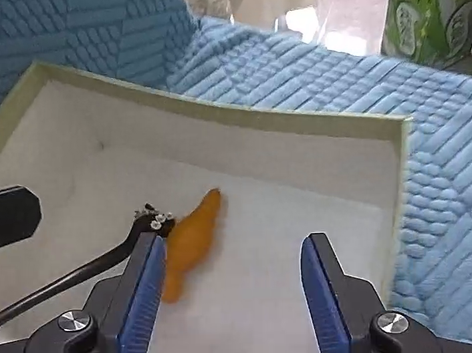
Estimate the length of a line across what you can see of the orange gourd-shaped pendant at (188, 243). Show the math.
True span ≈ 3.0 cm
Edges: (170, 231), (208, 256)
Span in the image = sqrt((208 - 170)^2 + (256 - 231)^2) = 45 px
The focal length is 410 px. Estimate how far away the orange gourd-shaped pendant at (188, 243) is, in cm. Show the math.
Depth = focal length * true span / span in the image = 410 * 3.0 / 45 = 27.3 cm
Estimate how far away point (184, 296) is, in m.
0.257
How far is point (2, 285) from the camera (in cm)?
24.7
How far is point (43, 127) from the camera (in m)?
0.271
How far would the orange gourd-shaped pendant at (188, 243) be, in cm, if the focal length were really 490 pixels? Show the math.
Depth = focal length * true span / span in the image = 490 * 3.0 / 45 = 32.7 cm
